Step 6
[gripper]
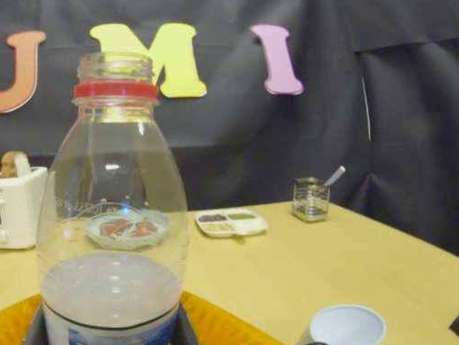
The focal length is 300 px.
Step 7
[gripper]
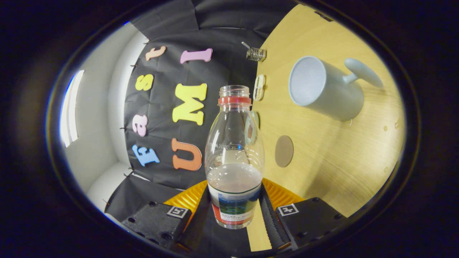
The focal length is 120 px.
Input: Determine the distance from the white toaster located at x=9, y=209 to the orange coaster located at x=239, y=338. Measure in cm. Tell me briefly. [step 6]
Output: Roughly 54 cm in a straight line.
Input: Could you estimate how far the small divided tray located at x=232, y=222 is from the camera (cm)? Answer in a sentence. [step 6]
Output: It's roughly 69 cm from the lens.
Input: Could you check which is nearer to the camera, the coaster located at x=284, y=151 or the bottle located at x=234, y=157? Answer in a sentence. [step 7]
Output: The bottle is closest.
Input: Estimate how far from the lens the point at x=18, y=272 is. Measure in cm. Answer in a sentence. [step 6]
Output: The camera is 37 cm from the point at x=18, y=272.
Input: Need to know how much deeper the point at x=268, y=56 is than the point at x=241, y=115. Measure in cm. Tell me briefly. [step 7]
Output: Something like 40 cm.
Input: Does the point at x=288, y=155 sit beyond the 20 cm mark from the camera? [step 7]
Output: yes
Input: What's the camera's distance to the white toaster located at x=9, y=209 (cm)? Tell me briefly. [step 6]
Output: Depth: 44 cm.
